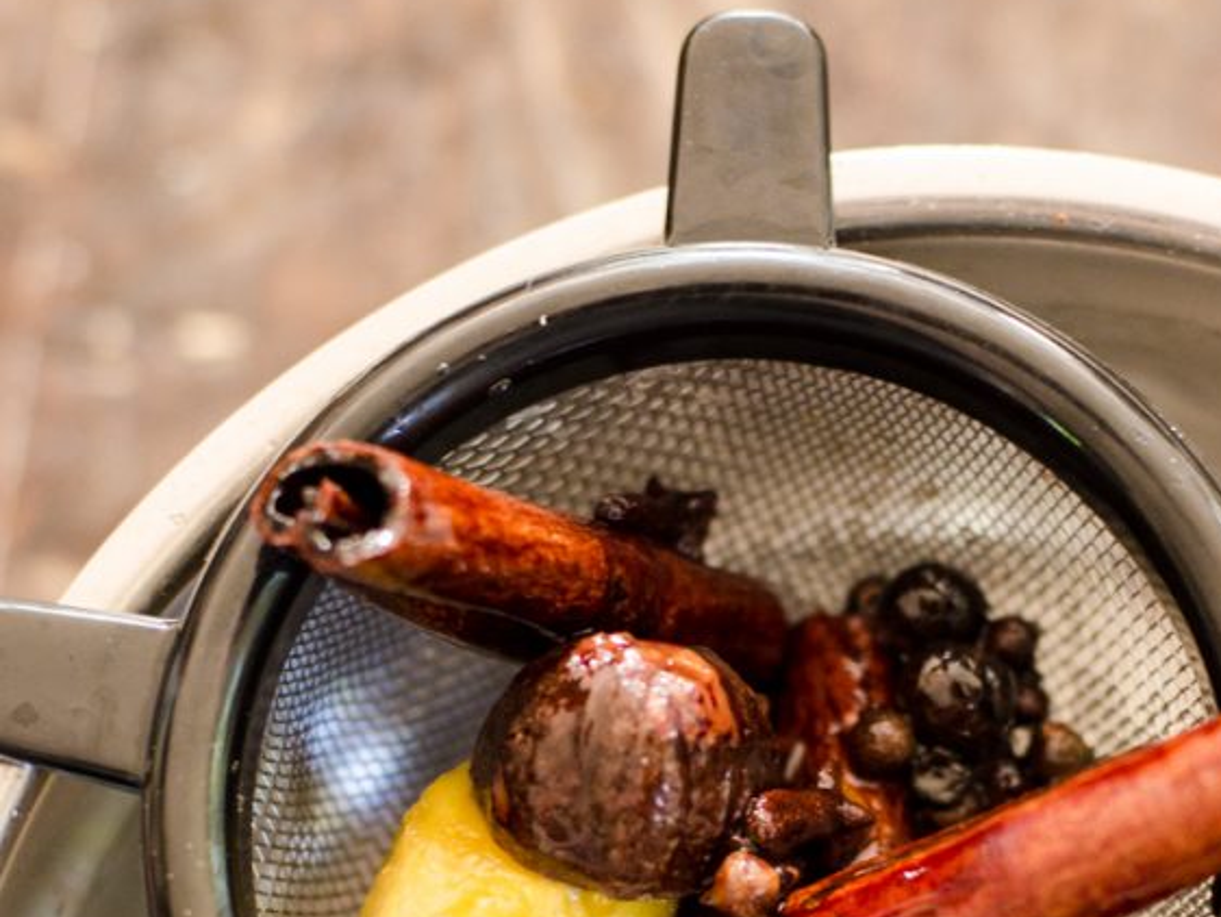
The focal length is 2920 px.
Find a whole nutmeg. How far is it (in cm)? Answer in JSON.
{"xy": [624, 763], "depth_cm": 18.8}
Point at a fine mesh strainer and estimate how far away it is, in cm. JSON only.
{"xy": [804, 537], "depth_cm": 22.9}
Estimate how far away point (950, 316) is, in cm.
19.6
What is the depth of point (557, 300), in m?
0.198
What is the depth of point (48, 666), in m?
0.193
